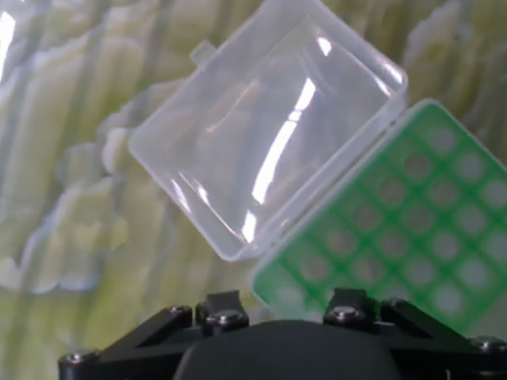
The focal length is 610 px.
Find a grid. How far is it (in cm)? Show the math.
Pixel: (431, 230)
Opposite edges: (339, 189), (472, 322)
Apparent size = √((472 − 339)² + (322 − 189)²) = 188 px
Physical size ≈ 8.5 cm
Depth = focal length × physical size / apparent size = 610 × 8.5 / 188 = 27.6 cm
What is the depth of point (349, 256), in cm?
28.0
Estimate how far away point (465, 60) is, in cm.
41.8
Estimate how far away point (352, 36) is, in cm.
41.6
